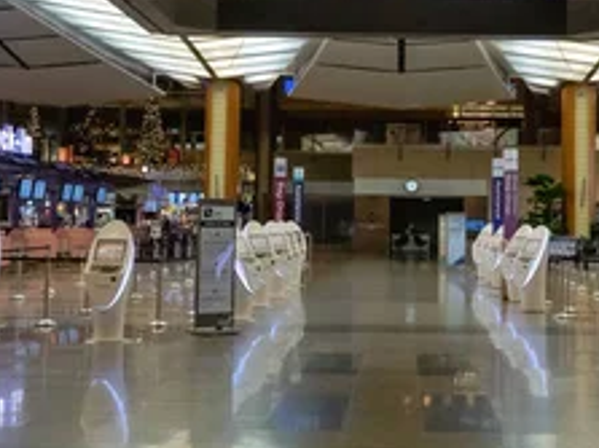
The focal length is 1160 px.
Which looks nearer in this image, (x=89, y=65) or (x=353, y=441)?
(x=353, y=441)

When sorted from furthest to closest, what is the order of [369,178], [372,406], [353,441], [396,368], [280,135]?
[280,135]
[369,178]
[396,368]
[372,406]
[353,441]

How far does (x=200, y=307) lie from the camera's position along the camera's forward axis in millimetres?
12494

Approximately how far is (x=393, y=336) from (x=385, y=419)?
5308mm

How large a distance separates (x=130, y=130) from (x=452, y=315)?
5078 cm

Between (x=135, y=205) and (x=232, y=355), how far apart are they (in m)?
46.1

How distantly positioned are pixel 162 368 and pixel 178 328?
3.50m

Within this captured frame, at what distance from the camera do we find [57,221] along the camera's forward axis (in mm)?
45722

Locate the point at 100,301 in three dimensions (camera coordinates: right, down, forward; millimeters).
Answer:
(-1907, 738, 11439)

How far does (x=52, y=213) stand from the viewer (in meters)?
43.4

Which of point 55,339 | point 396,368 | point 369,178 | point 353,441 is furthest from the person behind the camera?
point 369,178

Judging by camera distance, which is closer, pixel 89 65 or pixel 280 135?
pixel 89 65

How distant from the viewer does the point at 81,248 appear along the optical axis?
111 ft

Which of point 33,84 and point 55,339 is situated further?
point 33,84

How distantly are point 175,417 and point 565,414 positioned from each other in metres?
2.41

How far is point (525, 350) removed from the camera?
11.1m

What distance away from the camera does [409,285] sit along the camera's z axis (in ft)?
75.4

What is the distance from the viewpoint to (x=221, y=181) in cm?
3701

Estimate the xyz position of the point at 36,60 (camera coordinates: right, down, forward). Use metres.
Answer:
(-7.39, -4.64, 32.96)

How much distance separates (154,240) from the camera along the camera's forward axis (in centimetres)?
3392

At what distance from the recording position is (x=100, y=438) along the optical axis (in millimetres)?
6467

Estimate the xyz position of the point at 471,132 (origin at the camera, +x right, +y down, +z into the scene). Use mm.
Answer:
(7959, -4223, 52954)

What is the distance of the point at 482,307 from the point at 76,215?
32732mm
